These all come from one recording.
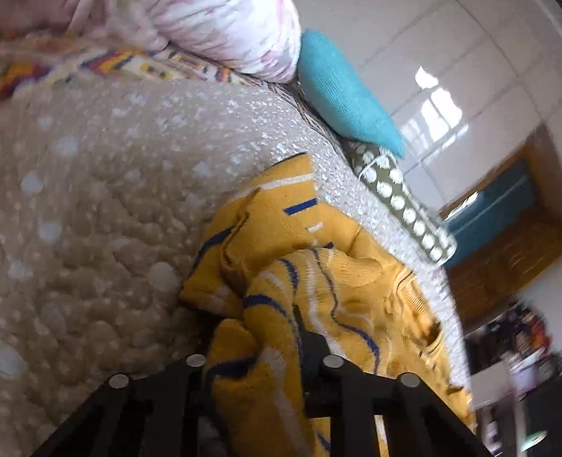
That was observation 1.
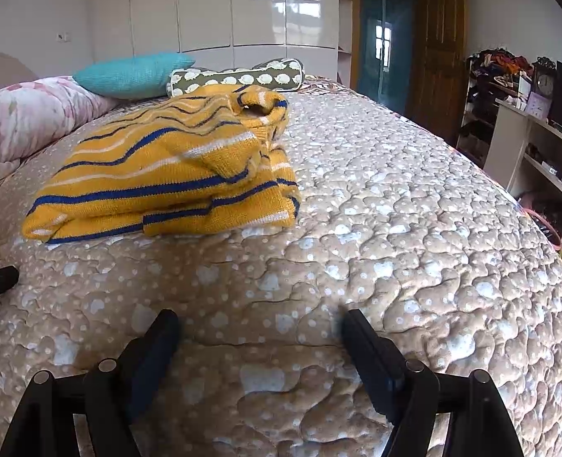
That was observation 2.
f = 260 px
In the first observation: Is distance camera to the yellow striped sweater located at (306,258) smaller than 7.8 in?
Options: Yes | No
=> Yes
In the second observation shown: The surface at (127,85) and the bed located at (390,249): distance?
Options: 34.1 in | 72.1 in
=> 34.1 in
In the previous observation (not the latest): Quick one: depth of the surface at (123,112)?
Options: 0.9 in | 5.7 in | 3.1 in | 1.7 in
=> 5.7 in
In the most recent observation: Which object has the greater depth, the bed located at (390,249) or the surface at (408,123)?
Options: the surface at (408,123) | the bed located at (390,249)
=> the surface at (408,123)
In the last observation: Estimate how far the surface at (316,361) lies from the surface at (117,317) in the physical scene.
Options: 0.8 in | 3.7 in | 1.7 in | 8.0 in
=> 3.7 in
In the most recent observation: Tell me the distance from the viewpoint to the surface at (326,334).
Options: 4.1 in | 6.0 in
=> 4.1 in
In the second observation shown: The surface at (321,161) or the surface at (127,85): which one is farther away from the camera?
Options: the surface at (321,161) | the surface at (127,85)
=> the surface at (127,85)
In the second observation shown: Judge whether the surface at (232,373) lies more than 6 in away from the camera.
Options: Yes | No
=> No
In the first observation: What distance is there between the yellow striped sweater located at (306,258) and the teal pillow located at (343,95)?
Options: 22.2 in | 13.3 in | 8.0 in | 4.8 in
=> 22.2 in
